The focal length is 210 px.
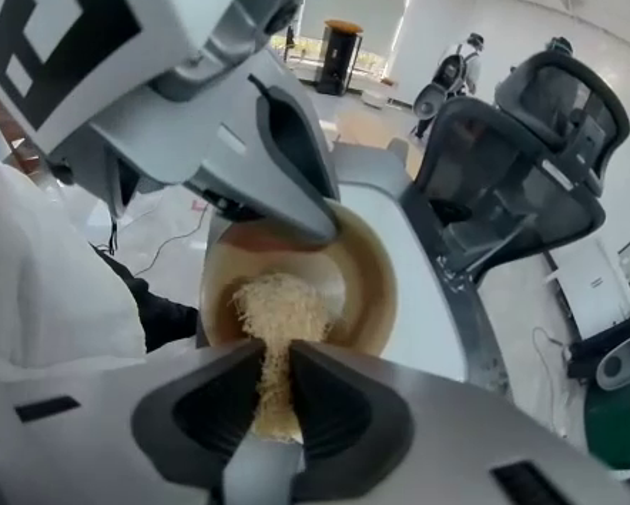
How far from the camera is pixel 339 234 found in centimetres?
14.4

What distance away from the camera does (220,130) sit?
0.229 feet

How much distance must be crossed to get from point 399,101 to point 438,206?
149.79 inches

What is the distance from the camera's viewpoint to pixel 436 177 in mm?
503

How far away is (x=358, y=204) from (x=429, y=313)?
0.247 m

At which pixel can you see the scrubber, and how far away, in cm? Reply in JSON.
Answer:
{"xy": [281, 310], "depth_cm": 11.1}

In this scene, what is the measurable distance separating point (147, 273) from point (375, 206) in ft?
3.738

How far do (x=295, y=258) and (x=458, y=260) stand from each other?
1.099 ft

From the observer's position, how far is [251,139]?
0.276 feet

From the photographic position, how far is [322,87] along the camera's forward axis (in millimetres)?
2806

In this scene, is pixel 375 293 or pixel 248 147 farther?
pixel 375 293

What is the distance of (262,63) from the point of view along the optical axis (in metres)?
0.087

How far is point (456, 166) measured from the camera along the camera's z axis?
1.478 feet

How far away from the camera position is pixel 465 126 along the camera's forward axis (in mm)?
360

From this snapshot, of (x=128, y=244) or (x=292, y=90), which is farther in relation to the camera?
(x=128, y=244)

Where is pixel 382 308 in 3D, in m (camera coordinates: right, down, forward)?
(0.042, 0.035, 0.131)

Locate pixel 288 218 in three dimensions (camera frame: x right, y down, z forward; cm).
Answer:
(-1.3, -1.7, 10.8)

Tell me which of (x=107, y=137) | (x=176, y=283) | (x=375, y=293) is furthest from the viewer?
(x=176, y=283)
